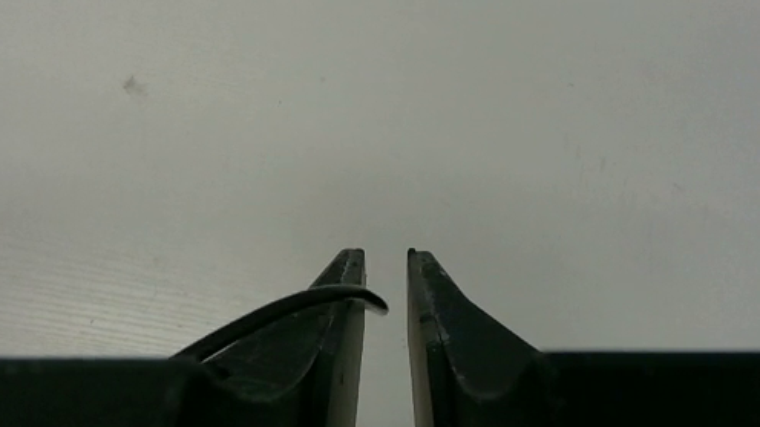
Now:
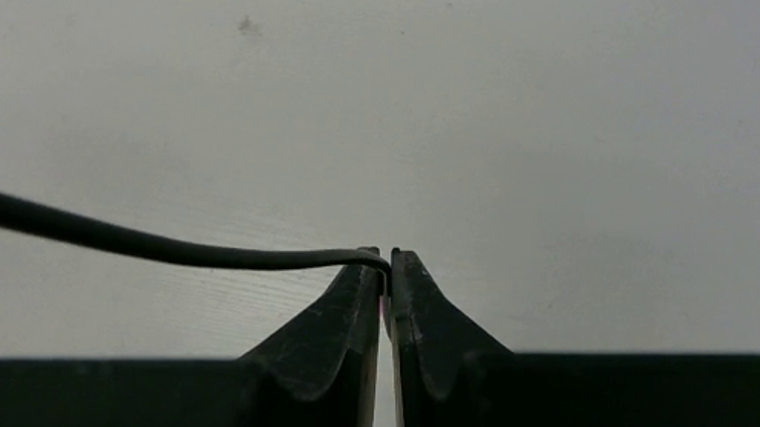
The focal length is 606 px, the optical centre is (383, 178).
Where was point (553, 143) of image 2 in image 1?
[408, 206]
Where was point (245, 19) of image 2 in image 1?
[130, 78]
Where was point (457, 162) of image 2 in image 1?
[326, 221]
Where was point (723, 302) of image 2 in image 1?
[538, 340]
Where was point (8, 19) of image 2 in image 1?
out of view
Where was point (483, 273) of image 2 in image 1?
hidden
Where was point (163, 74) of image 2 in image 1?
[43, 126]
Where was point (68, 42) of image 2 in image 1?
out of view
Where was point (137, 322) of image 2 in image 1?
hidden
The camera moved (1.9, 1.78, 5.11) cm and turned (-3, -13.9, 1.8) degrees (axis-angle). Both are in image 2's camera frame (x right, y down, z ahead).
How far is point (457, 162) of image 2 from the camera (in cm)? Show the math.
In image 1: (326, 221)
Lens distortion: small
With the camera's turn undone = (326, 221) rotated by (3, 13.9, -1.8) degrees = (475, 189)
Disparity in y = 189 - 162 = 27 px
Pixels from centre = 189 - 178 = 11 px
Depth = (focal length * move down - pixels from centre * move ahead) / disparity = (606 * 1.78 - 11 * 5.11) / 27 = (1078.68 - 56.21) / 27 = 1022.47 / 27 = 37.9 cm
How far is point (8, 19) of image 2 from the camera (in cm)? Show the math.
In image 1: out of view, so can't triangulate
Depth by eye ≈ 43.8 cm
